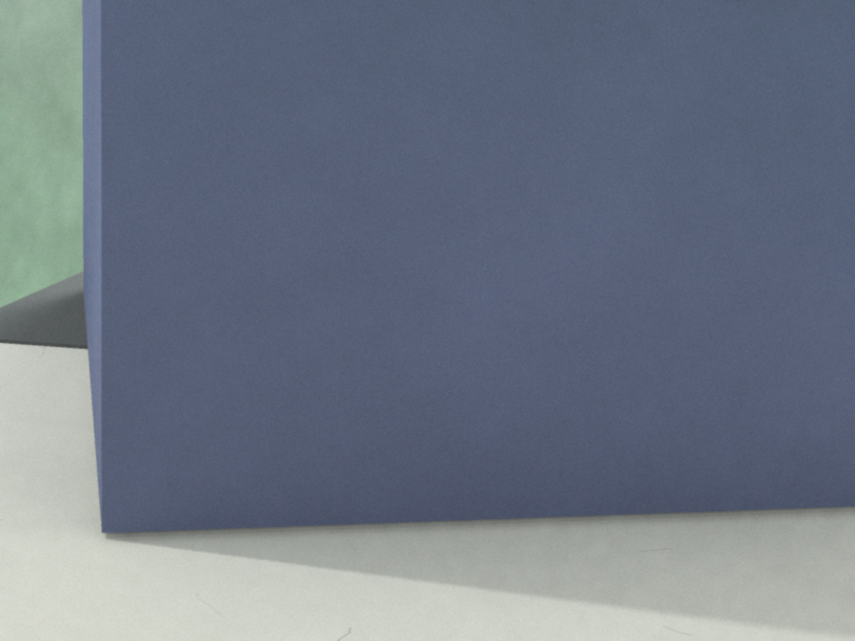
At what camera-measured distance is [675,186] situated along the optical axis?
46.3 centimetres

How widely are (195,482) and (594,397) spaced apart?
0.120m

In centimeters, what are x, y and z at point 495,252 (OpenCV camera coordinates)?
(2.0, -2.0, 45.4)

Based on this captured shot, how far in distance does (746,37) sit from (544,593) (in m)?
0.171

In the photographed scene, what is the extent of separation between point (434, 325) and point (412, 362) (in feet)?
0.040

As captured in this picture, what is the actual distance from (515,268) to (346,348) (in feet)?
0.177

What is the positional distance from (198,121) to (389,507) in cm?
12.5

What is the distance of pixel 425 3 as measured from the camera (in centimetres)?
43.6

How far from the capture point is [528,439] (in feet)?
1.536

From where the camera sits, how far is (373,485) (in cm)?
46.0

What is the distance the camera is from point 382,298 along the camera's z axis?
1.475 feet

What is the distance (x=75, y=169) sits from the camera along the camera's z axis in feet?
4.161

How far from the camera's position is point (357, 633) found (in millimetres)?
385

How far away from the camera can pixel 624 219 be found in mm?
461

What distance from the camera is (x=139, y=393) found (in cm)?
43.9

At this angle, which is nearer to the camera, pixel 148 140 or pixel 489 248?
pixel 148 140

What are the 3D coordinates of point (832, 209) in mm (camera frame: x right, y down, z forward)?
(122, -33, 475)

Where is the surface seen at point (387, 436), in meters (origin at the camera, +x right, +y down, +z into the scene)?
(-0.012, 0.034, 0.458)

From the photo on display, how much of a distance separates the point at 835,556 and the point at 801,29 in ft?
0.504

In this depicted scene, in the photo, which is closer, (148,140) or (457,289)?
(148,140)
